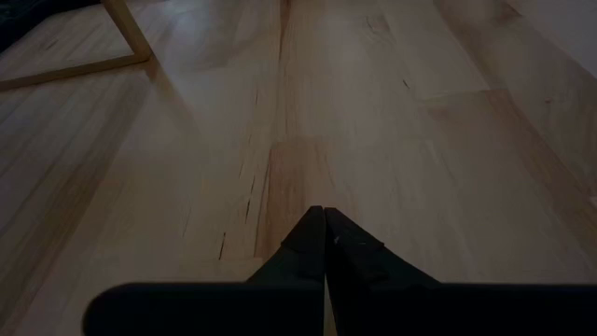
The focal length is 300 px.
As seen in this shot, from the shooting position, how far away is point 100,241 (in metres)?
0.156

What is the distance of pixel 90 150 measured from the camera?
0.695ft

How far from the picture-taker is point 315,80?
0.216 meters

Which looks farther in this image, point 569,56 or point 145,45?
point 145,45

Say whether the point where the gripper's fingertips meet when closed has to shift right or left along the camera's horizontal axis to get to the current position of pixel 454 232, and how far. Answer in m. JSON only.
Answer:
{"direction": "right", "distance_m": 0.053}

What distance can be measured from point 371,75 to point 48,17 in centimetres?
53.9

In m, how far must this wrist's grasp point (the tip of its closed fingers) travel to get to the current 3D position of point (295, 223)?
0.034

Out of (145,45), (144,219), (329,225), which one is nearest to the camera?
(329,225)

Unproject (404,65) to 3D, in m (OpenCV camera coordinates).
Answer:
(0.071, -0.072, 0.207)

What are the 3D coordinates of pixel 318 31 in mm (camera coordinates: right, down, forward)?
(16, -123, 266)

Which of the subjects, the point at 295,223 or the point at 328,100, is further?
the point at 328,100

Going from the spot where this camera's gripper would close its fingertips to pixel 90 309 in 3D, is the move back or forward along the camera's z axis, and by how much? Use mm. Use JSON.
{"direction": "back", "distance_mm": 74}

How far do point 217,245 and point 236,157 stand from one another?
57 mm

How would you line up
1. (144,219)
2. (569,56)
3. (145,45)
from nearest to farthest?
1. (144,219)
2. (569,56)
3. (145,45)

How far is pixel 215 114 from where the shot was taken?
212mm

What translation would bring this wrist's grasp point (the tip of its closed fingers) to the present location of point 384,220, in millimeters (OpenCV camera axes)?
(27, 3, 23)

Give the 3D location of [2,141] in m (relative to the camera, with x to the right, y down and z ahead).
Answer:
(-0.244, -0.024, 0.245)

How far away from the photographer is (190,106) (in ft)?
0.737

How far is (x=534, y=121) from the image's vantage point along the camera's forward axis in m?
0.153

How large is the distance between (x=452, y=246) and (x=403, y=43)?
6.54 inches

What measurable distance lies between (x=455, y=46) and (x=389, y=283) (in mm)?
209

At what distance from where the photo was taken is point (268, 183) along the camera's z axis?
0.526 feet

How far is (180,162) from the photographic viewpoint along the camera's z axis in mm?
185

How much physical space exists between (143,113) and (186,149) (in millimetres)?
70

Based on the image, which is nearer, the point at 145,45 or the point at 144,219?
the point at 144,219

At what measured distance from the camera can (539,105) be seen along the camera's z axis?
0.160 m
